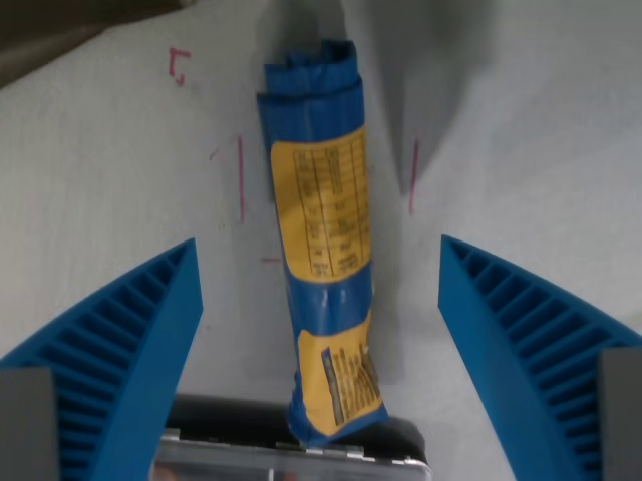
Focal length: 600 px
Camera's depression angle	66°
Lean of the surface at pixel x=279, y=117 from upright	43°
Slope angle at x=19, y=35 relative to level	16°
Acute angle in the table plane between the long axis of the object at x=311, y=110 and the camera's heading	3°
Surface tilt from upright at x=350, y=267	61°
